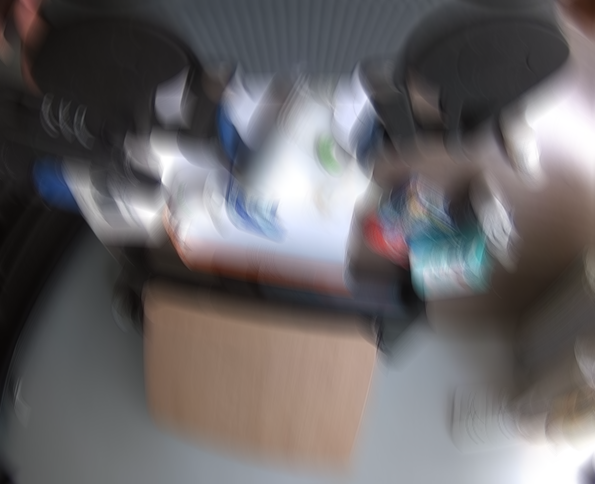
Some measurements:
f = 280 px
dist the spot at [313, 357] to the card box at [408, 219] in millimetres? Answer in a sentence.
Going straight from the spot at [313, 357] to the card box at [408, 219] covers 237 millimeters.
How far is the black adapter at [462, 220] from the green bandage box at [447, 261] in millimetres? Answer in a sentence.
The distance separating the black adapter at [462, 220] and the green bandage box at [447, 261] is roughly 63 millimeters.
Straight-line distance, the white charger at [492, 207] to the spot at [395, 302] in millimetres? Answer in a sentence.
Measured in 3D, the distance from the white charger at [492, 207] to the spot at [395, 302] is 236 millimeters.
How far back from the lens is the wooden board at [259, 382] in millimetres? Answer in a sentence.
The camera is separated from the wooden board at [259, 382] by 379 millimeters.
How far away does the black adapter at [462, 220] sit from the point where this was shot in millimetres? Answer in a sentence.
From the viewpoint of this photo, the black adapter at [462, 220] is 263 millimeters away.
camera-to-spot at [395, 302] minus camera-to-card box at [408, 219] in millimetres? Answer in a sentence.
The depth of the spot at [395, 302] exceeds that of the card box at [408, 219] by 131 millimeters.
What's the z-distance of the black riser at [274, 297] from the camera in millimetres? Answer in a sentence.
From the viewpoint of this photo, the black riser at [274, 297] is 366 millimeters away.
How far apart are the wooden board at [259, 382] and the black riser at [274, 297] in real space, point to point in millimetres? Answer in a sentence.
As the crow flies, the wooden board at [259, 382] to the black riser at [274, 297] is 148 millimeters.
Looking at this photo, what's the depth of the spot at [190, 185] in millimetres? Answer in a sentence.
The photo places the spot at [190, 185] at a depth of 299 millimeters.
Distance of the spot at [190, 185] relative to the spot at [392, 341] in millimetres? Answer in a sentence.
A string stretched from the spot at [392, 341] to the spot at [190, 185] would measure 374 millimeters.
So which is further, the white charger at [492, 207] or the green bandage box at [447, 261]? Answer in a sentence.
Of the white charger at [492, 207] and the green bandage box at [447, 261], the more distant from the viewpoint is the green bandage box.
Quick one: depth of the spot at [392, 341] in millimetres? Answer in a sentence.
The depth of the spot at [392, 341] is 405 millimeters.
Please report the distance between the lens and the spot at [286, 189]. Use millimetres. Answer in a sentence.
In this image, the depth of the spot at [286, 189] is roughly 115 millimeters.
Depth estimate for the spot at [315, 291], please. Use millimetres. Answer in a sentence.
From the viewpoint of this photo, the spot at [315, 291] is 434 millimeters away.
